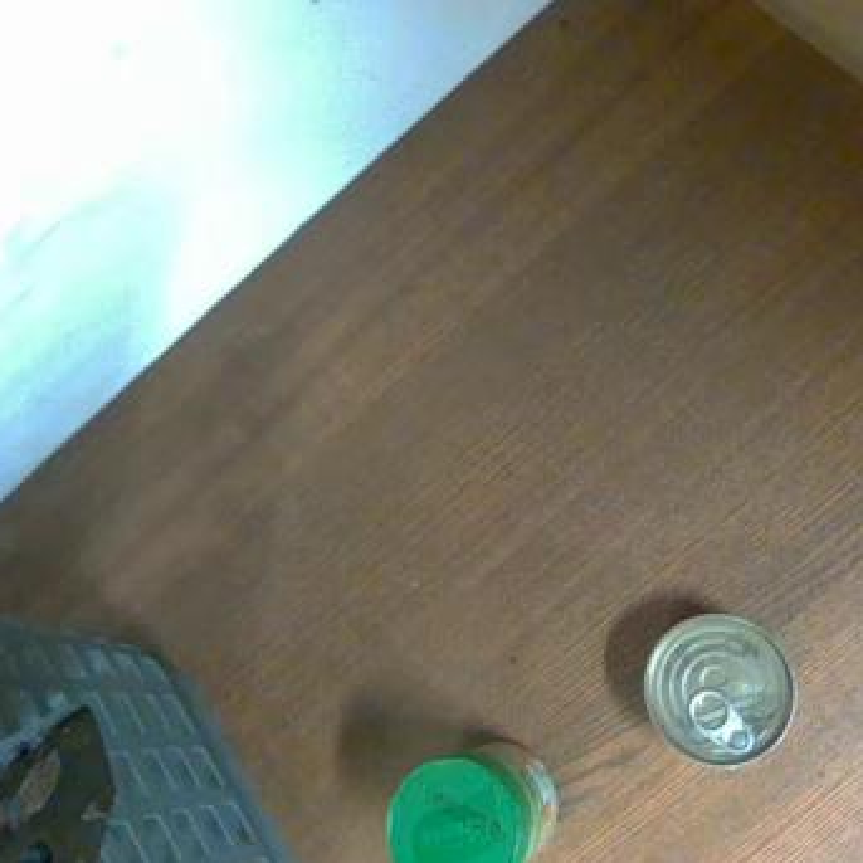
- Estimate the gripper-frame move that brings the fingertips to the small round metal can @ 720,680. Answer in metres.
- Right 0.093 m, down 0.209 m and forward 0.260 m.
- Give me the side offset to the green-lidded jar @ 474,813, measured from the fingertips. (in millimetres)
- Left 30 mm.
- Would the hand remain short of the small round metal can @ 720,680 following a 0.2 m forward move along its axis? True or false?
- True.
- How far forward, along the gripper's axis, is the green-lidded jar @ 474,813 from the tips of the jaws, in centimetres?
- 20.3 cm.
